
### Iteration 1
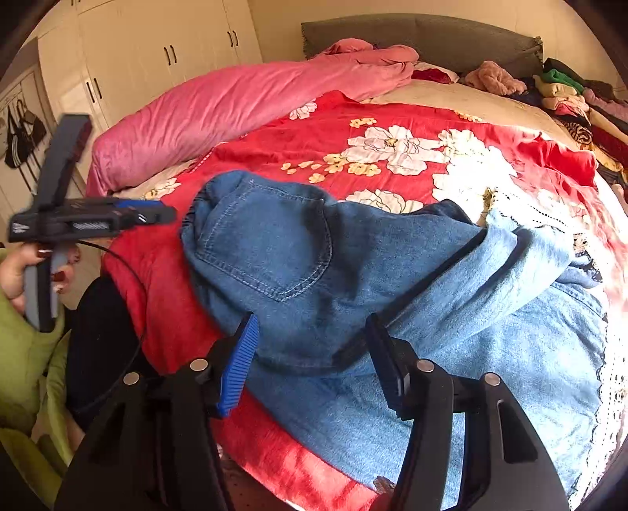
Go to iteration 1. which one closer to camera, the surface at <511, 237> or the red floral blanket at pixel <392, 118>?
surface at <511, 237>
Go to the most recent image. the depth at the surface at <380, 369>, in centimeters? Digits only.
8.6

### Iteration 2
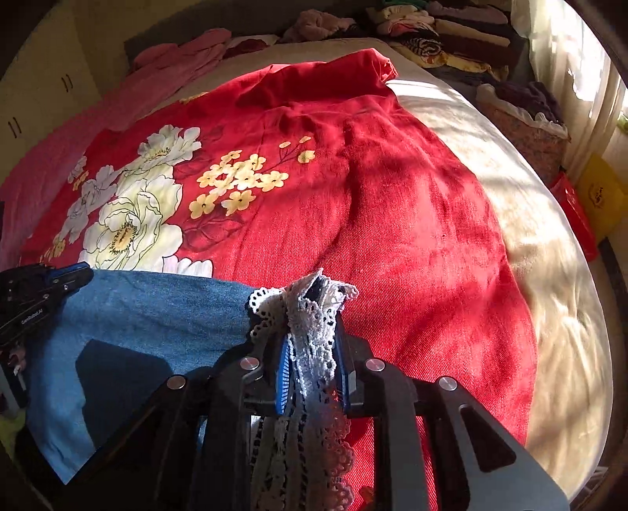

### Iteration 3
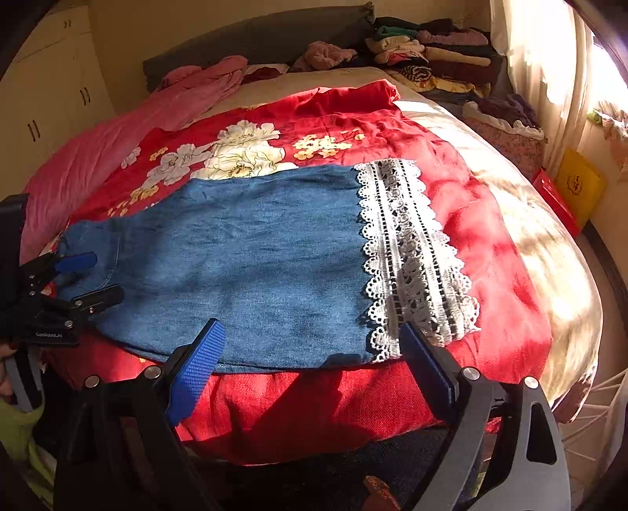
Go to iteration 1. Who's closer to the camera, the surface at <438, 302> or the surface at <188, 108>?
surface at <438, 302>

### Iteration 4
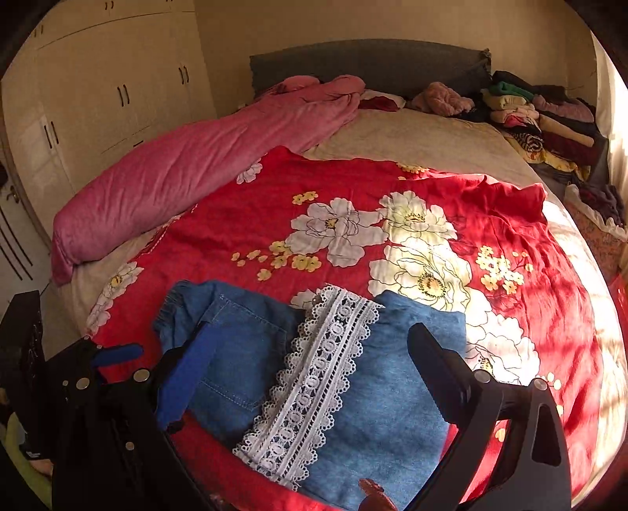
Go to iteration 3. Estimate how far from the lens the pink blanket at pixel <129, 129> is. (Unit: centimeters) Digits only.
55.7
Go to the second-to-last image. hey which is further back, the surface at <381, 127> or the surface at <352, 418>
surface at <381, 127>
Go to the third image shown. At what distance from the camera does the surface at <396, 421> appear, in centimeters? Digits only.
10.4
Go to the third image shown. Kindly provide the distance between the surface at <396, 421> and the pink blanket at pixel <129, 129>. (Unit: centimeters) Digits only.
95.9
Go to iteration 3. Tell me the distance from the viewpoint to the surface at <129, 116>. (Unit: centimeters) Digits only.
57.7
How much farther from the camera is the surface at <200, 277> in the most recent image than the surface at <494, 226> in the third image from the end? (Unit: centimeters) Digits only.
22.8
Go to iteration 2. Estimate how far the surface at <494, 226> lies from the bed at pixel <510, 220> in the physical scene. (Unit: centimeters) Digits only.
3.1
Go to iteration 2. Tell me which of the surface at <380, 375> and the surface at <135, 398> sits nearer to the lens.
surface at <380, 375>
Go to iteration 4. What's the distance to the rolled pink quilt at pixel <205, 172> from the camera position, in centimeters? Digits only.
56.8
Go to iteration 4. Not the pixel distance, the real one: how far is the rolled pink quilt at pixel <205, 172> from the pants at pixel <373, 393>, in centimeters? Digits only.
61.7
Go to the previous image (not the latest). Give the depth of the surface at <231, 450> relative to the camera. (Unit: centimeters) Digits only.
13.1
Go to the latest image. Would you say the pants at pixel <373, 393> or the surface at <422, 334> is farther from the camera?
pants at pixel <373, 393>
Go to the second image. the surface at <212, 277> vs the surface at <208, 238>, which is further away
surface at <208, 238>
